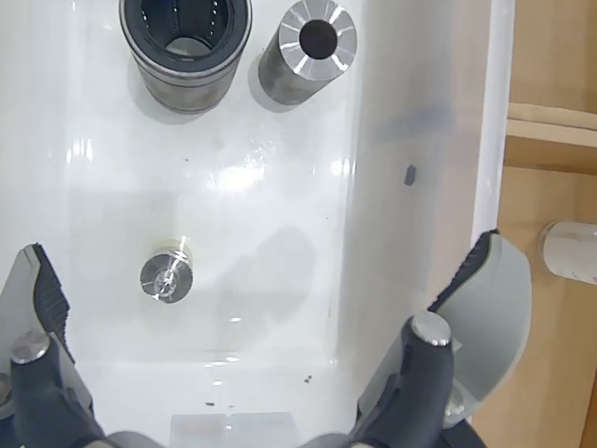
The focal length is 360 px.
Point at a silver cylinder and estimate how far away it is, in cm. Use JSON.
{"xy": [306, 51], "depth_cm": 17.4}
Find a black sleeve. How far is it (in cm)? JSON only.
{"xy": [183, 41], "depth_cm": 19.6}
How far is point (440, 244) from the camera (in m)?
0.156
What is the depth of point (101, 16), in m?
0.201
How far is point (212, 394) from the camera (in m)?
0.230
